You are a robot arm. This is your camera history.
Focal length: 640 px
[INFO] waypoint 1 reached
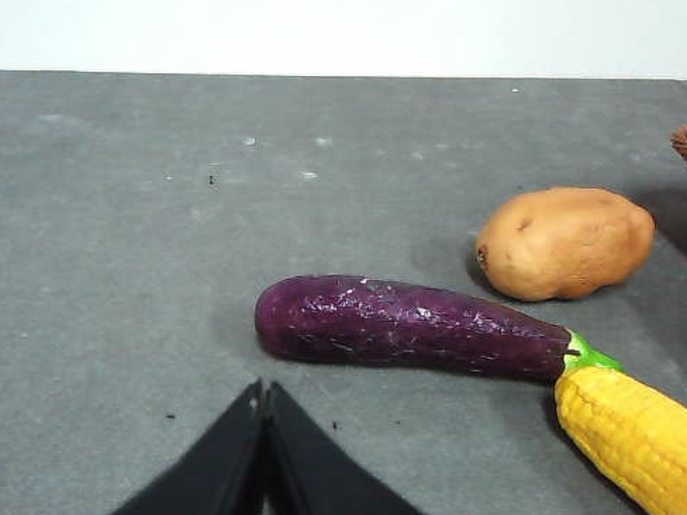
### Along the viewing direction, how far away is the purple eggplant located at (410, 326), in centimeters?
29.6 cm

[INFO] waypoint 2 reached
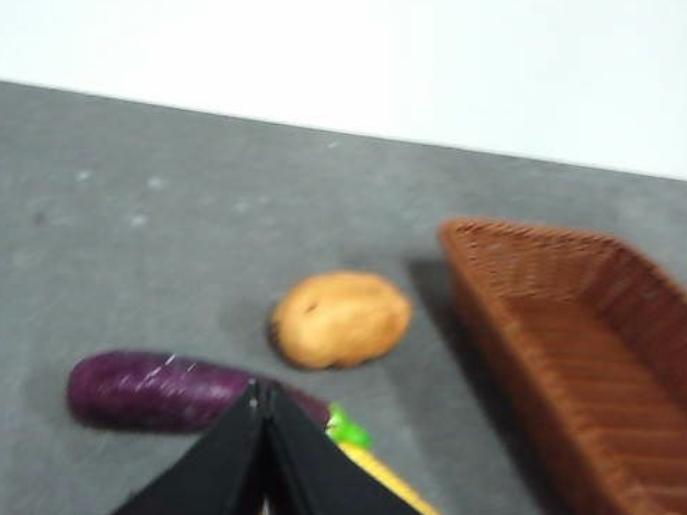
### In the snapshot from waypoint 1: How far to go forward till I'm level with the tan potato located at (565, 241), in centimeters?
21.0 cm

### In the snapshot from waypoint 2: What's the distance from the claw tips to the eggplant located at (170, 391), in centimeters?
21.4 cm

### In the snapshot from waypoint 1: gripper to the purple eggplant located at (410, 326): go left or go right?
Right

